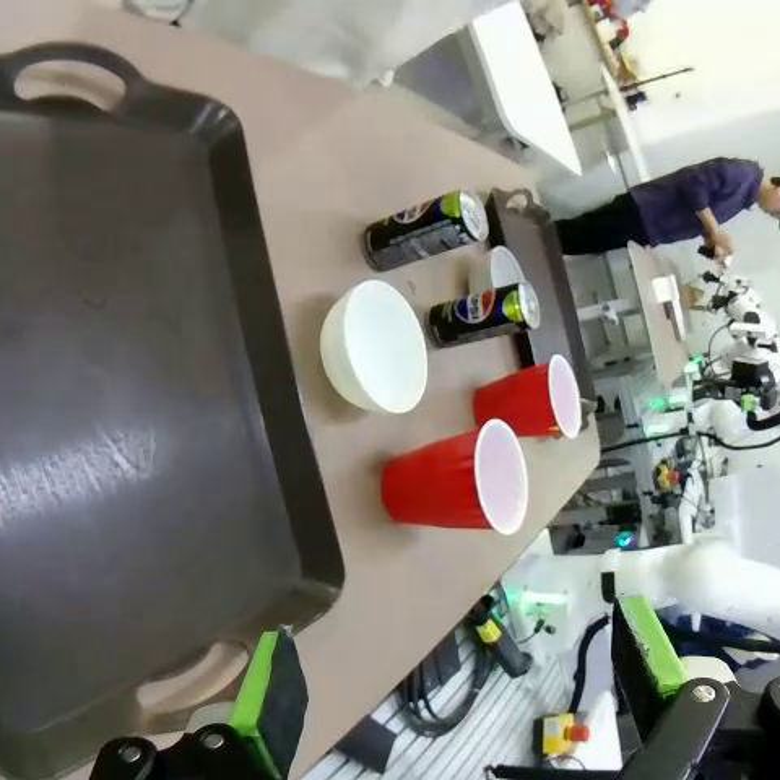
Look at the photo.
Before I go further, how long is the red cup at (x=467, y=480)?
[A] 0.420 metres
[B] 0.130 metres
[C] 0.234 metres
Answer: B
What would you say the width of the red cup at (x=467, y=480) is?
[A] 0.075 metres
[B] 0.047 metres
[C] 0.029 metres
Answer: A
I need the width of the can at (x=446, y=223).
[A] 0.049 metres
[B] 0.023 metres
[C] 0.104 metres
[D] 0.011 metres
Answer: A
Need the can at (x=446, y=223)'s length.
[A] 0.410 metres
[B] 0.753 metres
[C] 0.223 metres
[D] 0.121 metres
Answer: D
